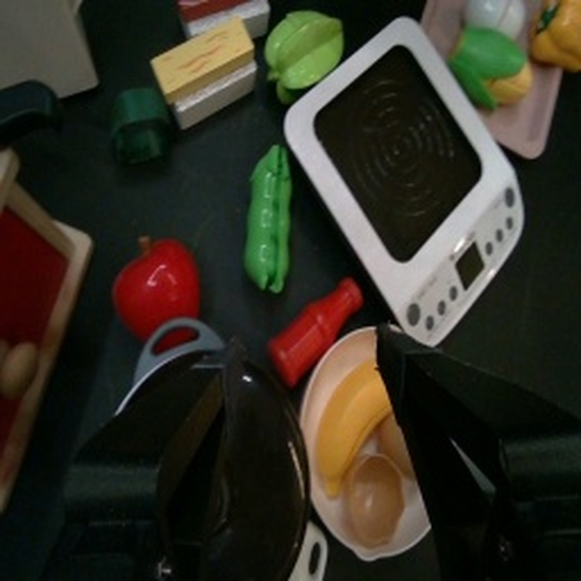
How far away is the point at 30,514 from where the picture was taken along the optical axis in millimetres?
221

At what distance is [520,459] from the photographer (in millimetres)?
70

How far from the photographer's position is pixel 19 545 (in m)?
0.217

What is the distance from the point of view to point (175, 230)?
0.267m

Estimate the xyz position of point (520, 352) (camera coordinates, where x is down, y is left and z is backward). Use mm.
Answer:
(40, -203, -313)

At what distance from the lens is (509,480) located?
69mm

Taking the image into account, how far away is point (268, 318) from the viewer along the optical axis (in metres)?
0.271

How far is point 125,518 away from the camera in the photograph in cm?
7.1

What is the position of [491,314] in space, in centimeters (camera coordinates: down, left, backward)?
(1.4, -17.7, -31.3)

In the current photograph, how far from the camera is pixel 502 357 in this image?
30.9cm

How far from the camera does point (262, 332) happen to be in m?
0.268
